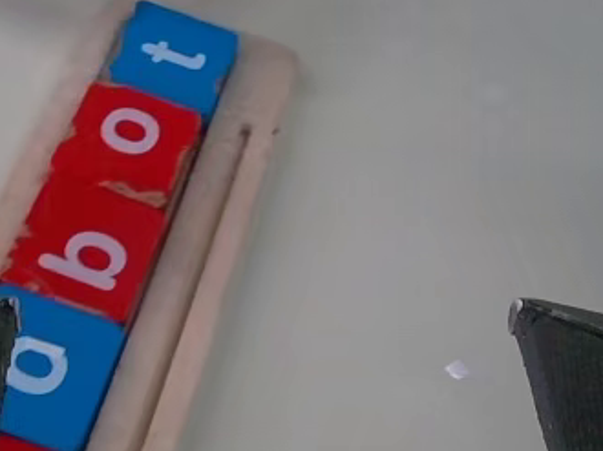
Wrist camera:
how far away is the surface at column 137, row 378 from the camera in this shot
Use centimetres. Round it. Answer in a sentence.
Seen from the camera, the surface at column 137, row 378 lies at a depth of 15 cm.
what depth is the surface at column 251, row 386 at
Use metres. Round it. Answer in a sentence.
Along the camera's viewing axis, the surface at column 251, row 386 is 0.16 m out.
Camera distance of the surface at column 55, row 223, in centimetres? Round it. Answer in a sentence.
Seen from the camera, the surface at column 55, row 223 lies at a depth of 16 cm.
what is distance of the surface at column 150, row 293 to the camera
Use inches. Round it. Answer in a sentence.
The camera is separated from the surface at column 150, row 293 by 6 in.
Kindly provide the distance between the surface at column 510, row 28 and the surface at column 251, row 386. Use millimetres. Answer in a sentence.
A string stretched from the surface at column 510, row 28 to the surface at column 251, row 386 would measure 149 mm.
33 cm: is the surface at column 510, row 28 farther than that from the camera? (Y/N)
N
